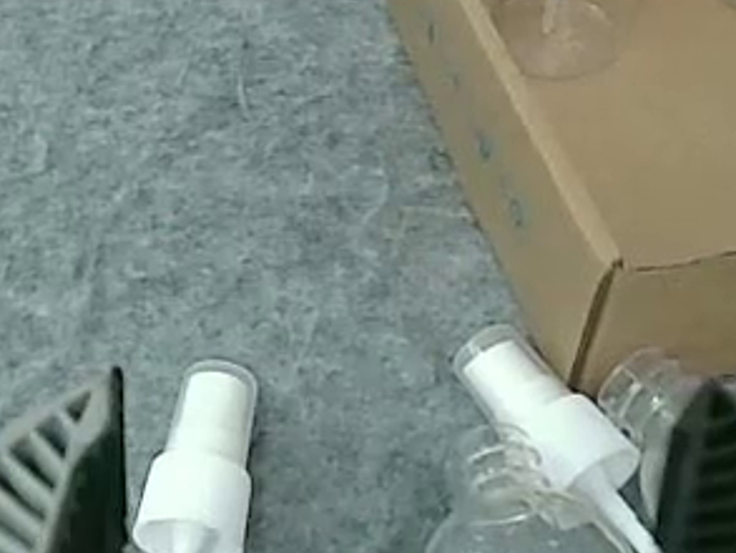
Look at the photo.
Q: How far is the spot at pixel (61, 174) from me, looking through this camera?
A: 27.8 centimetres
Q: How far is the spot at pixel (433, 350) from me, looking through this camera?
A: 25.2 centimetres
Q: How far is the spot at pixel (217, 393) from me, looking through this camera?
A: 22.8 centimetres
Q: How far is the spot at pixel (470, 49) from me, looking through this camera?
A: 26.1 centimetres
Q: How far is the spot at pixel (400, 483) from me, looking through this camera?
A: 23.4 centimetres
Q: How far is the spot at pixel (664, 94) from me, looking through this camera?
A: 31.7 centimetres
